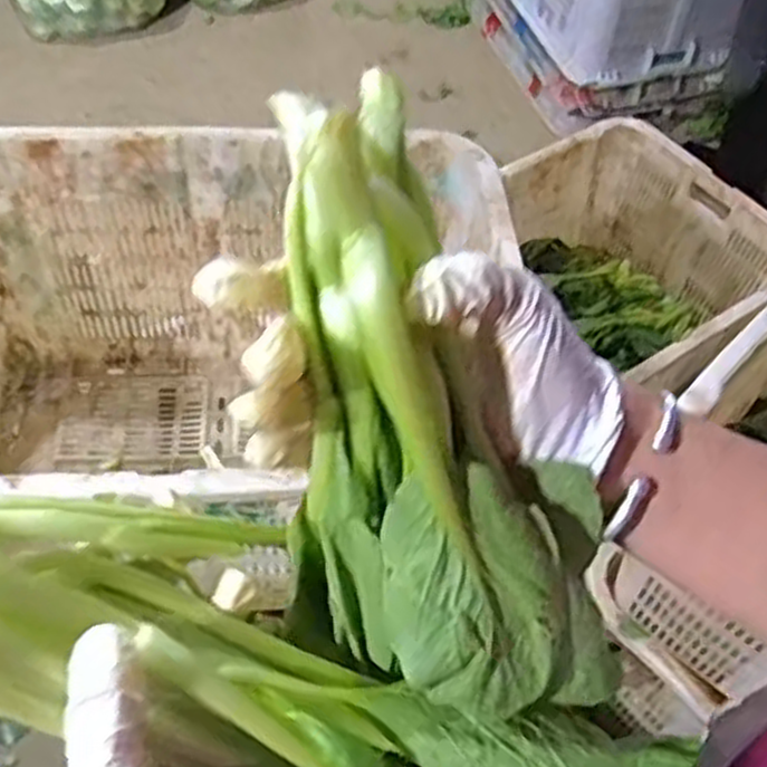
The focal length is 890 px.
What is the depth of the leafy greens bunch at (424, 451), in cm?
31.1
